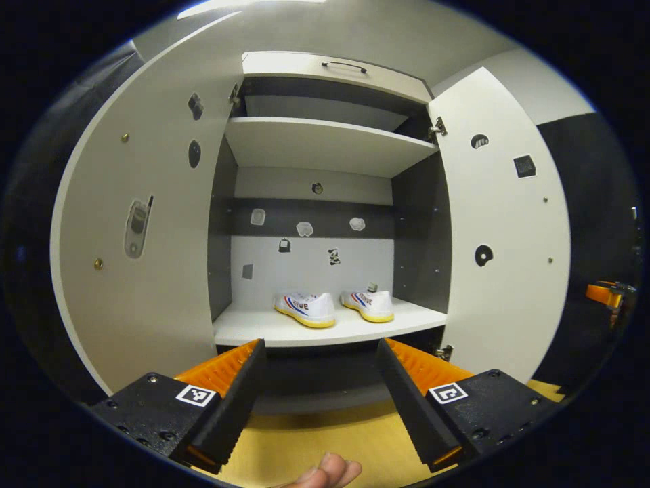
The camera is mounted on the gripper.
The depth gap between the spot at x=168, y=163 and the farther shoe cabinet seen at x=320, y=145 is 0.291 meters.
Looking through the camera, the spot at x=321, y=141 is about 0.433 meters away.
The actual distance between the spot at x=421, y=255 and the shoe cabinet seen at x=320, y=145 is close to 0.384 meters.
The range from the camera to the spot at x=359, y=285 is 0.624 meters.
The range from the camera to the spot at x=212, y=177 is 0.288 meters.
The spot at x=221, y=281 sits 0.436 meters from the camera.
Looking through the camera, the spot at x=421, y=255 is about 0.502 meters away.
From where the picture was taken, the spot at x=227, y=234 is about 0.497 meters away.
